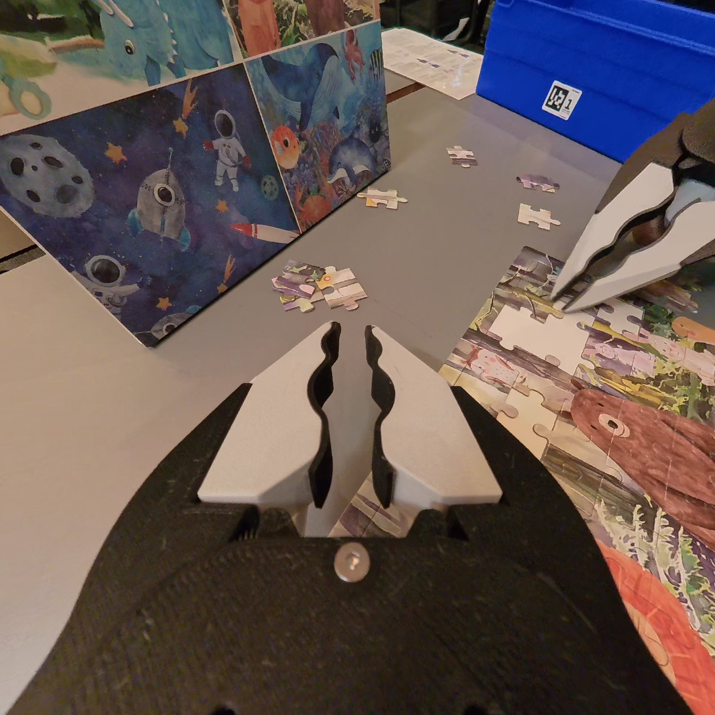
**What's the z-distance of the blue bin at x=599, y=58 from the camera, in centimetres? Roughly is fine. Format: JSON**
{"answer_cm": 34}

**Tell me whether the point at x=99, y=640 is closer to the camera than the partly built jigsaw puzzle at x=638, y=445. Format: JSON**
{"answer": true}

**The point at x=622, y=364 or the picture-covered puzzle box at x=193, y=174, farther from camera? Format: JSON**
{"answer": "point at x=622, y=364"}

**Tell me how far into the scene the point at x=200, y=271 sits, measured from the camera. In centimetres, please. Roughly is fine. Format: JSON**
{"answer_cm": 20}

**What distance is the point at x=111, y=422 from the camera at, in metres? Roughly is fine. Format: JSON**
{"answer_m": 0.17}

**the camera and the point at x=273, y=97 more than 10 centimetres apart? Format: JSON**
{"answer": true}

